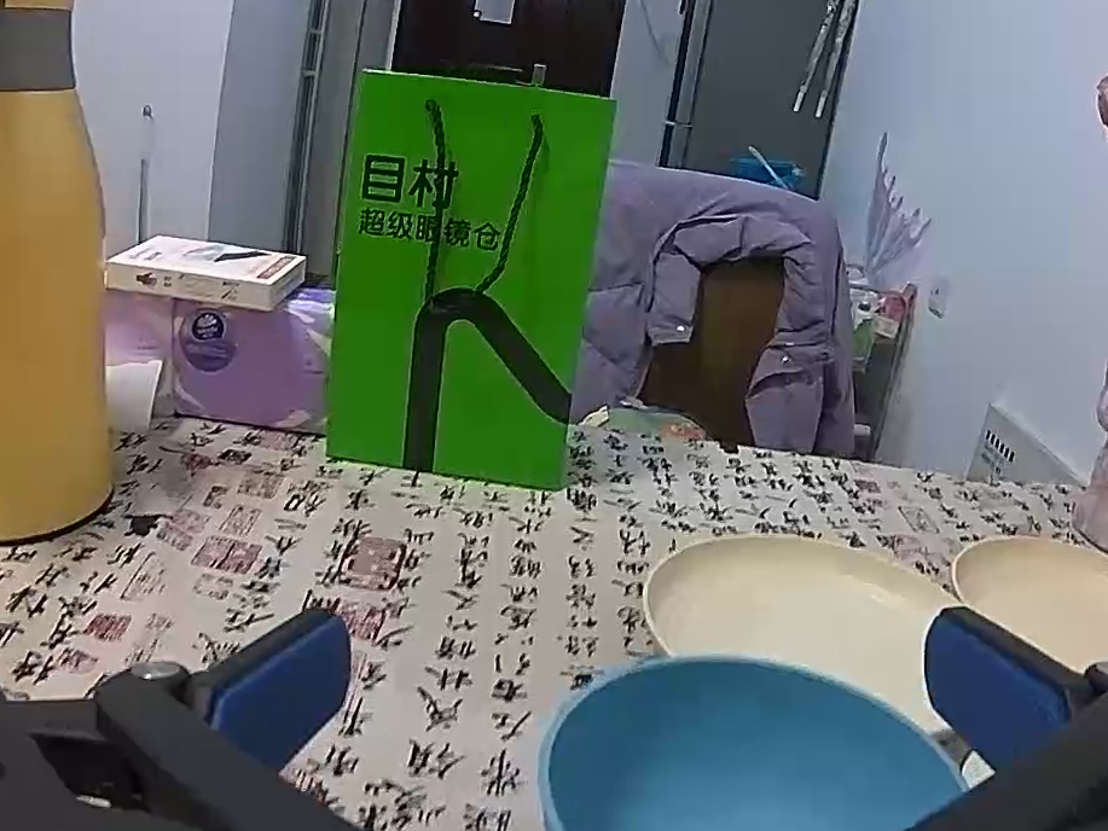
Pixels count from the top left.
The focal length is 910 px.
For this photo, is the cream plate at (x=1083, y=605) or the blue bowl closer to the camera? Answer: the blue bowl
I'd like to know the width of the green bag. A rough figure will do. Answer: 17 cm
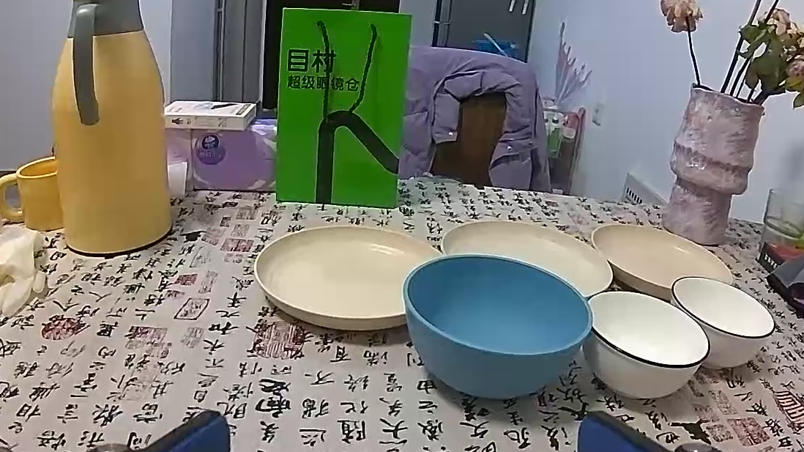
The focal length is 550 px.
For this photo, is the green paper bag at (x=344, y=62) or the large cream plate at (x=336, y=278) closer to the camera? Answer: the large cream plate
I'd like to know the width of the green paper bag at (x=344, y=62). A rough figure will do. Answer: 17 cm
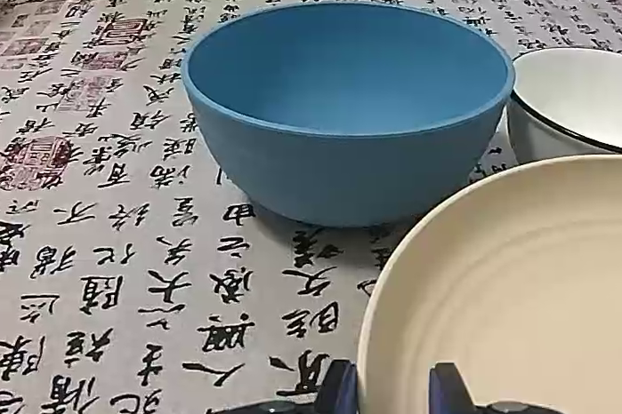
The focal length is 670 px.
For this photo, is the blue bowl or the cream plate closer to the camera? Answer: the cream plate
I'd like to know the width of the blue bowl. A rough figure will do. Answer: 12 cm
